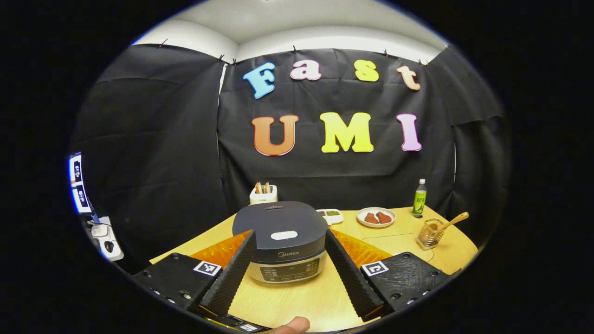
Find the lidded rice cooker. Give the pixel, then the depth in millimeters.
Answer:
[280,239], 249 millimeters

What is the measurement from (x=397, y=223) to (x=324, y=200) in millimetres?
524

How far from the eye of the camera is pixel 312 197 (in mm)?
982

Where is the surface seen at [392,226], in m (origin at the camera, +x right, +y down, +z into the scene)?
(0.436, 0.293, 0.530)

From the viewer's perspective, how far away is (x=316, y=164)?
964mm

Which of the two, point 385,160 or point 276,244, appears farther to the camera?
point 385,160

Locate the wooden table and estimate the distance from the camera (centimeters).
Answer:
(395, 240), 41.0 centimeters

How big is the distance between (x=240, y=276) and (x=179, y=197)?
1022 millimetres

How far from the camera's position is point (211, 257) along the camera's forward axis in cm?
7.6

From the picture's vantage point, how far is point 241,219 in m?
0.338

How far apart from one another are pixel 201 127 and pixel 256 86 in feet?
1.815

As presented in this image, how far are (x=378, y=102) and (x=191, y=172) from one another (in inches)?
55.57

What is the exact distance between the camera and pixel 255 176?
39.41 inches

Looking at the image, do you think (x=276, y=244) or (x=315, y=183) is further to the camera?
(x=315, y=183)

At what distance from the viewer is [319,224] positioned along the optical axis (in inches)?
12.03

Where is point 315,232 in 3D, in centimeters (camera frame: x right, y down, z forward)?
(3.7, 14.2, 26.9)

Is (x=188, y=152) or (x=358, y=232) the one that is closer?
(x=358, y=232)

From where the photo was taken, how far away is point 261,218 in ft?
1.139

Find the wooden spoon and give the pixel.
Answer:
(460, 218)

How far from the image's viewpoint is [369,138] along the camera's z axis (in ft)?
2.925
